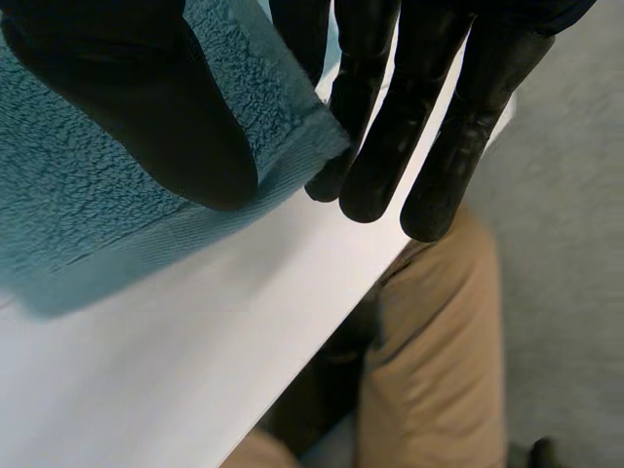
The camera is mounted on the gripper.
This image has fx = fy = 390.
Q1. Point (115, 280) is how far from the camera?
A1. 0.183 meters

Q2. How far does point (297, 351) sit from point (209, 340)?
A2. 0.068 meters

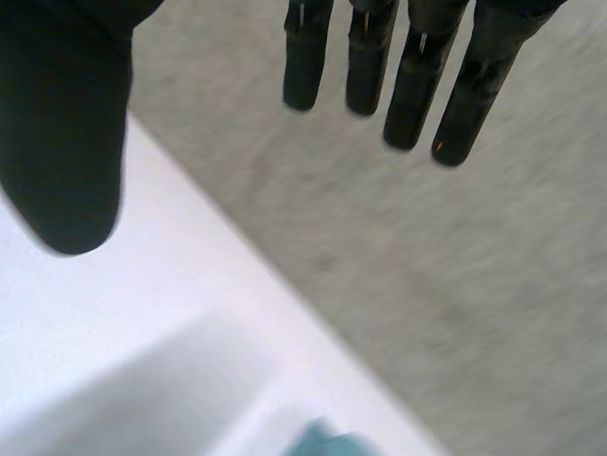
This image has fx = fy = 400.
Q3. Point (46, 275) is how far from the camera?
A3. 0.340 meters

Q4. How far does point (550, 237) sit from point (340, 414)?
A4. 0.358 meters

